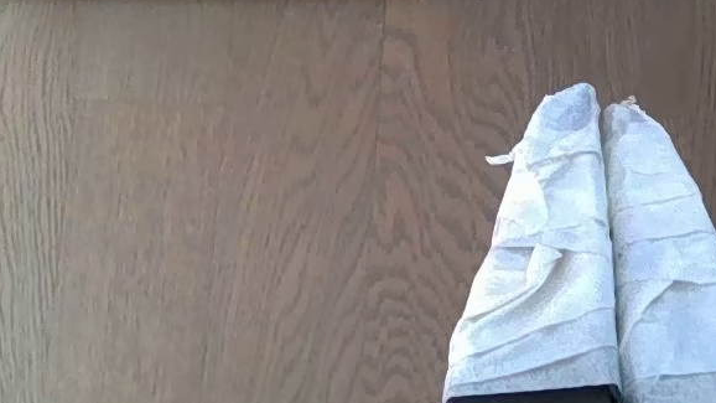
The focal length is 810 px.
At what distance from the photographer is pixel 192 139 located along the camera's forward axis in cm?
71.3

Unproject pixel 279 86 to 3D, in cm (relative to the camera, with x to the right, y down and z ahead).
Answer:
(-6.3, -9.8, 70.5)

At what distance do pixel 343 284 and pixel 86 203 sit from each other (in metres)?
0.23

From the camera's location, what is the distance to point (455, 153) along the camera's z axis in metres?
0.67

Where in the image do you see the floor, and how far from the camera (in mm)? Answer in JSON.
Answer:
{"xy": [32, 257], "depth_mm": 732}

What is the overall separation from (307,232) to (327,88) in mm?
121

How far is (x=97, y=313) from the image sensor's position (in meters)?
0.72

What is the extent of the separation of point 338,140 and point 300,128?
34mm

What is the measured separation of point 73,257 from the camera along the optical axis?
725 millimetres

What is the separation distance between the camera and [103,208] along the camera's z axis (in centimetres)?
72.3

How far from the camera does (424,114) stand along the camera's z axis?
0.68 meters

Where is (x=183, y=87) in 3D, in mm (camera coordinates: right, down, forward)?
(-142, -97, 719)

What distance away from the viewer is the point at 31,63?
0.74 m

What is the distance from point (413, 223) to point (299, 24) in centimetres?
19.7

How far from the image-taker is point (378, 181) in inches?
26.85
